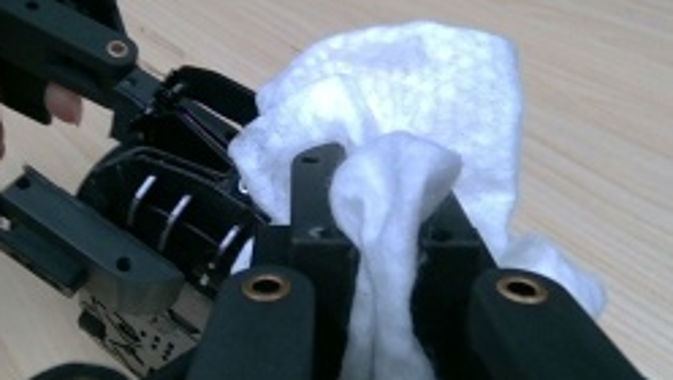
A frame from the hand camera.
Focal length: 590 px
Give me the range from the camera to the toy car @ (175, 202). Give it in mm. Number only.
134
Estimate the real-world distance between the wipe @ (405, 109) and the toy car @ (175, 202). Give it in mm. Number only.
61
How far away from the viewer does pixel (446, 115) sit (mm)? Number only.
102
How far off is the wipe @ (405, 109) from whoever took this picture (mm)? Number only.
101
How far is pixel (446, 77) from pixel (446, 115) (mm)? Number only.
7
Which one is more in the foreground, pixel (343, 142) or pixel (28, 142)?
pixel (343, 142)
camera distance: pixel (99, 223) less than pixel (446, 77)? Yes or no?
No.
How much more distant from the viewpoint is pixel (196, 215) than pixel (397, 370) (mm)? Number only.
54
